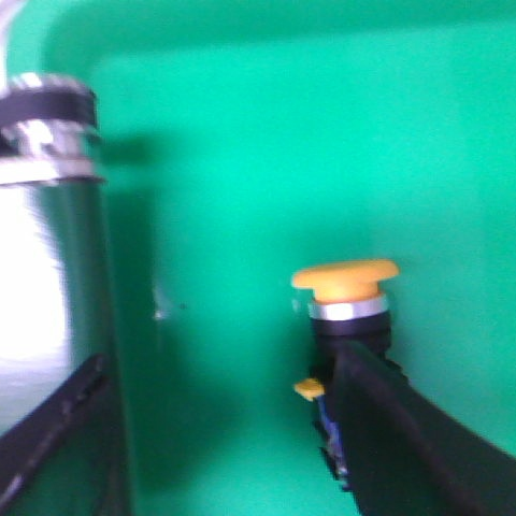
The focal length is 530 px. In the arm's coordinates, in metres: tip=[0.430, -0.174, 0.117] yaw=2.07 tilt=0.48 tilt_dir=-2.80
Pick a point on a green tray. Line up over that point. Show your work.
Green tray: at (283, 134)
Going straight down, the gripper lands at: (211, 351)
Error right in the image ≈ 0.031 m
Error up in the image ≈ 0.089 m
Image right, in the arm's axes = (cos(yaw), sin(yaw)) = (cos(2.07), sin(2.07)) = (-0.479, 0.878)
Image up, in the arm's axes = (-sin(yaw), cos(yaw)) = (-0.878, -0.479)
Move = error right × image right + error up × image up = 0.031 × (-0.479, 0.878) + 0.089 × (-0.878, -0.479) = (-0.093, -0.015) m
Goal = tip + move = (0.430, -0.174) + (-0.093, -0.015) = (0.337, -0.189) m
Distance to move = √((-0.093)² + (-0.015)²) = 0.094 m
Lined up before the move (within 0.02 m)? 0.094 ≥ 0.02, so no
